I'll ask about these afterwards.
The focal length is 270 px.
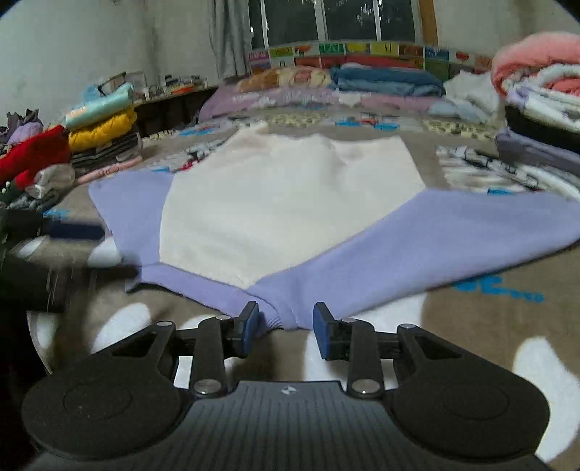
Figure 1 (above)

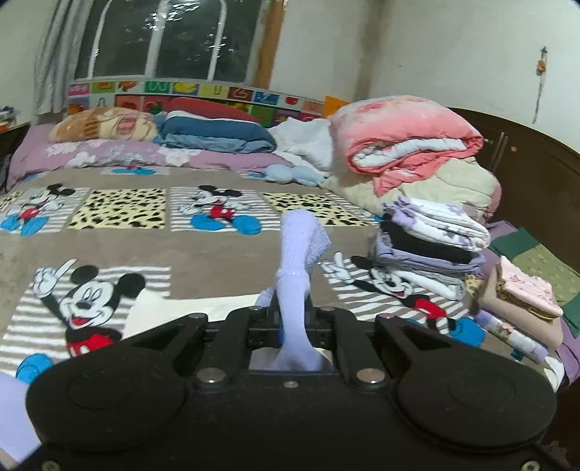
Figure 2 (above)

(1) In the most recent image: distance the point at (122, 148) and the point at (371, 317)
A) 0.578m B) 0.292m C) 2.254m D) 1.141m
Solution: D
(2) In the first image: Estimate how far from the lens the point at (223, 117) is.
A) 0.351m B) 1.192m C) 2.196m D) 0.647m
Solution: B
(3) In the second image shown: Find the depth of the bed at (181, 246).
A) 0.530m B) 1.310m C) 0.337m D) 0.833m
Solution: A
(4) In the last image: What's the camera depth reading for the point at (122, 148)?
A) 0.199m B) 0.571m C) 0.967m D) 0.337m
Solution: C
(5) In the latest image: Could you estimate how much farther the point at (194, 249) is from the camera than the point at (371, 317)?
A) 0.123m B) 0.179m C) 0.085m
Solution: C
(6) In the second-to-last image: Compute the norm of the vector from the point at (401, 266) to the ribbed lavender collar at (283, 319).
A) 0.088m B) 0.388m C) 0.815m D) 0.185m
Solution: A
